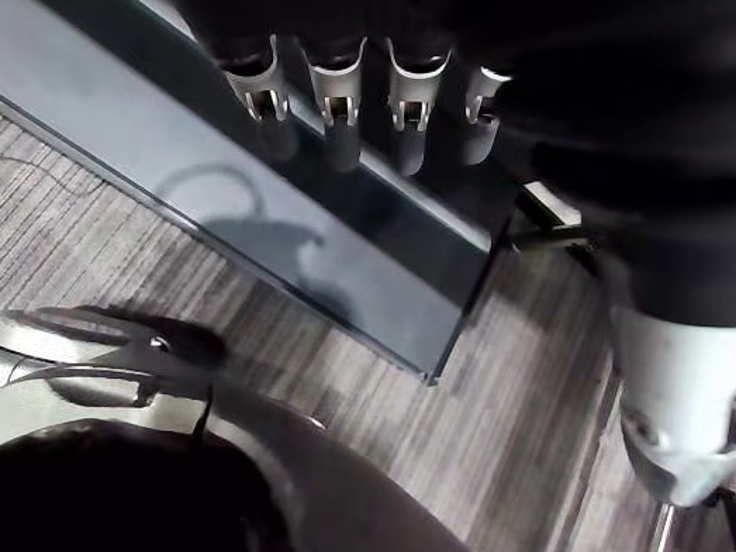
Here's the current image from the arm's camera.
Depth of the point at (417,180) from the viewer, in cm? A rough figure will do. It's roughly 59 cm from the lens.
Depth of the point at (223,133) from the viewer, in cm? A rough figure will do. It's roughly 48 cm from the lens.
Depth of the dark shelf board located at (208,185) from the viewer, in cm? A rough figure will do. It's roughly 48 cm from the lens.
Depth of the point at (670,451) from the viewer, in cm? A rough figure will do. It's roughly 10 cm from the lens.
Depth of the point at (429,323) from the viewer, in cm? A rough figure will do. It's roughly 58 cm from the lens.
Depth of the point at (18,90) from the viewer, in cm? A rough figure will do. It's roughly 41 cm from the lens.
